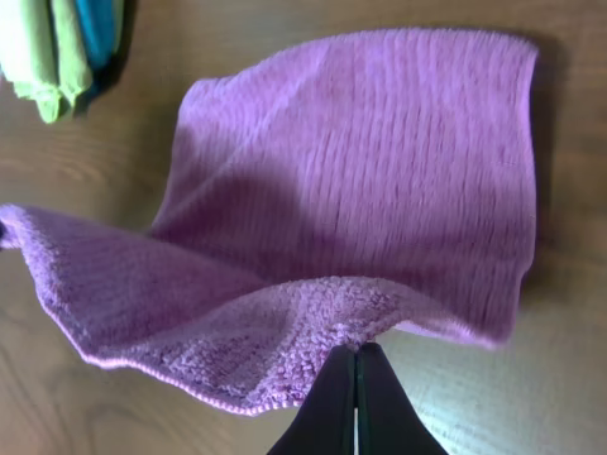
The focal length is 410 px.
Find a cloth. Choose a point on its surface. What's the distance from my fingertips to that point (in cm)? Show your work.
Where the fingertips would meet: pixel (349, 376), depth ≈ 9.5 cm
Cloth: pixel (342, 229), depth ≈ 23.2 cm
Forward = object depth − fingertip depth = 23.2 − 9.5 = 13.7 cm
Right of the fingertips ≈ -0.5 cm
Down from the fingertips ≈ -3.3 cm
Distance = √(forward² + right² + down²) = √(13.7² + (-0.5)² + (-3.3)²) = 14.1 cm
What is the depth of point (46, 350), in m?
0.441
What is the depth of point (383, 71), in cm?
23.2
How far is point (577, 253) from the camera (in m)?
0.170
